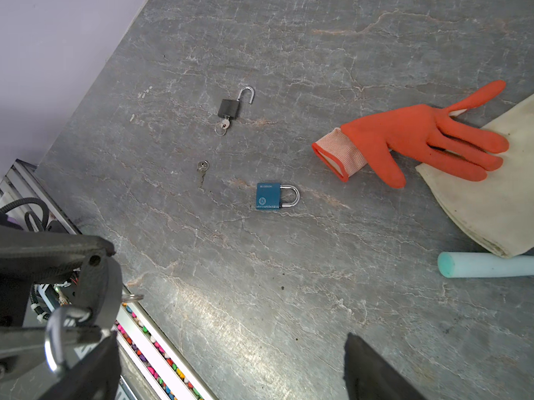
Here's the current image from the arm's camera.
1. Measured only along the gripper's pointing direction, how far away from the fingertips is the orange glove at (415,139)?
Approx. 245 mm
2. Fingertips to the cream glove at (513,175), what's the distance?
Approx. 378 mm
3. How far does the arm still need to advance before the fingertips are even with the light-blue trowel at (502,264)?
Approx. 140 mm
4. To center the orange glove at (415,139) on the gripper's axis, what sideways and vertical motion is required?
Right by 225 mm and up by 14 mm
5. The light-blue trowel at (502,264) - right of the hand or not?
Yes
6. Along the line the hand is pointing, how far ahead of the fingertips does the loose key at (201,167) lie?
Approx. 354 mm
7. Checking alignment with the blue padlock at (268,196): does the arm go left or right?
Right
